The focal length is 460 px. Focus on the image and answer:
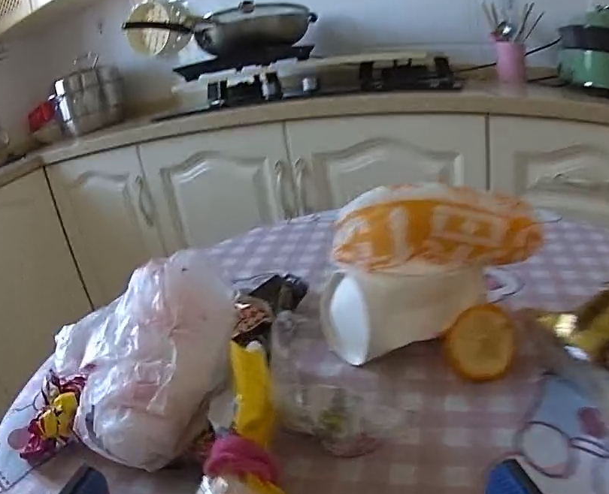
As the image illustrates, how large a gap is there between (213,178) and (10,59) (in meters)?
1.367

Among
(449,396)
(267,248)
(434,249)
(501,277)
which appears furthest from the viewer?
(267,248)

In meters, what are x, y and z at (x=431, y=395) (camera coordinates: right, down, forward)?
(0.067, 0.076, 0.228)

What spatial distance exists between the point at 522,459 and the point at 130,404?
182 mm

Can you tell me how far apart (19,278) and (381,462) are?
1.322 meters

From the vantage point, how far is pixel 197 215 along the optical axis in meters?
1.138

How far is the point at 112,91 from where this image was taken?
1.553 m

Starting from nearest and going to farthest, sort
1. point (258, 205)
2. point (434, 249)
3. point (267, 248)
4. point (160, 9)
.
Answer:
point (434, 249) → point (267, 248) → point (258, 205) → point (160, 9)

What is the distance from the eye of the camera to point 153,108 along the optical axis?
170.5 cm

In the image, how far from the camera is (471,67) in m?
1.254

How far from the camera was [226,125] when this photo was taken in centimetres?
100.1

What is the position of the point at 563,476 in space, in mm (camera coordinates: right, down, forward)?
(117, 96, 164)

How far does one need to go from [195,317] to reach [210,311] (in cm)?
1.0

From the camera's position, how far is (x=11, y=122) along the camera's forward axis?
1654 millimetres

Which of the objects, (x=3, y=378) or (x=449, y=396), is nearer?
(x=449, y=396)

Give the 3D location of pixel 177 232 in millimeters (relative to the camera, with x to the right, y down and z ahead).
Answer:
(-328, -45, 1185)

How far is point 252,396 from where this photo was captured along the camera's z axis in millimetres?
185

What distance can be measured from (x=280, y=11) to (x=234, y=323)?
3.621 ft

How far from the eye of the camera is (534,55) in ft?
3.787

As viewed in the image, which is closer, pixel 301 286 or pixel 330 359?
pixel 330 359

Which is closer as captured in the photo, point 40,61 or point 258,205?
point 258,205

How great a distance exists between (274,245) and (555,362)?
0.930 feet

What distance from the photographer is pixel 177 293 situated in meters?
0.230
